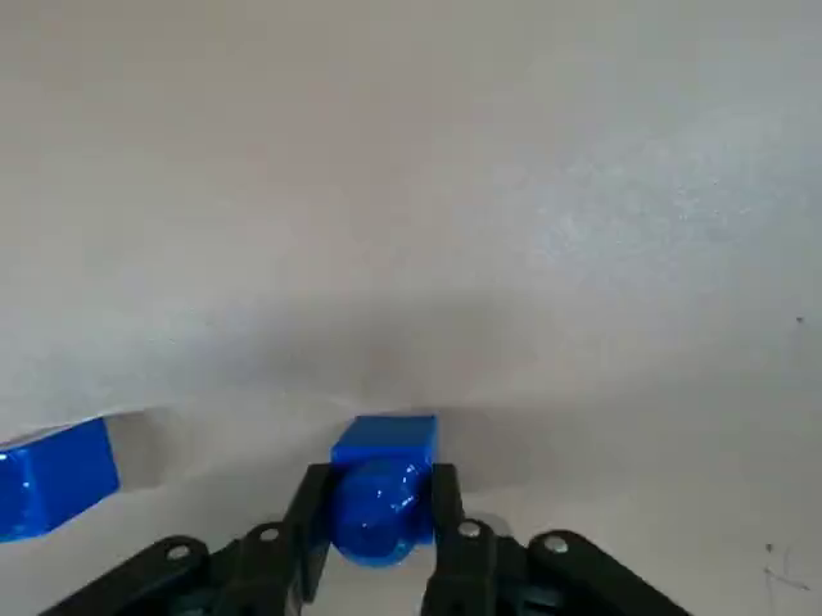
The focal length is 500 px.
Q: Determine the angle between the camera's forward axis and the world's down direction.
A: 6°
